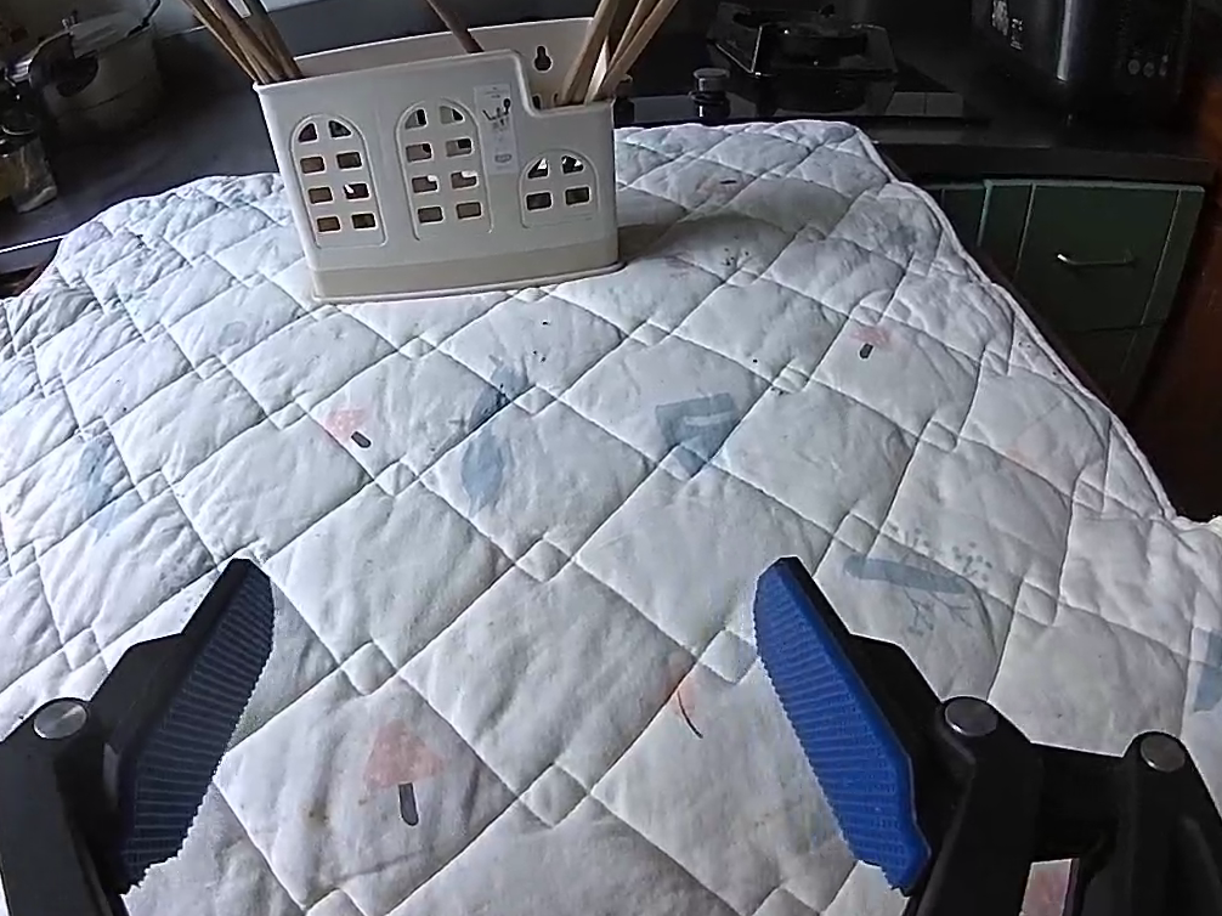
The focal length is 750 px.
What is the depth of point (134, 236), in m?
0.59
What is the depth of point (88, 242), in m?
0.60
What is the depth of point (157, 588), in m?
0.28
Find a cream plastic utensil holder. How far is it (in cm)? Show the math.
Pixel: (433, 170)
Edge pixels: (287, 183), (613, 143)
Span in pixels = √((613 - 287)² + (183 - 143)²) = 328 px
True span ≈ 18.4 cm
Depth = focal length × true span / span in pixels = 750 × 18.4 / 328 = 42.1 cm
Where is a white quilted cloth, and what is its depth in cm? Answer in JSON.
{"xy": [513, 855], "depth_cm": 18.5}
